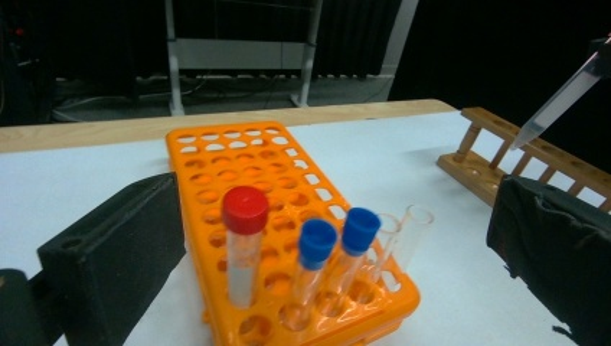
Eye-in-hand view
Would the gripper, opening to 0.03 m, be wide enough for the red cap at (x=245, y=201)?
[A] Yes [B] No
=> A
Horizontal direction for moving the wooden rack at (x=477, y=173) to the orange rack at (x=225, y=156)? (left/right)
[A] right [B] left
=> B
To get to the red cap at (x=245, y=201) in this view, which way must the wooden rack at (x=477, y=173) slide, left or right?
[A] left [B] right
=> A
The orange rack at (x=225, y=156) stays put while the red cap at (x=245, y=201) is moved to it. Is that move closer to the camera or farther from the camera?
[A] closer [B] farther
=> B
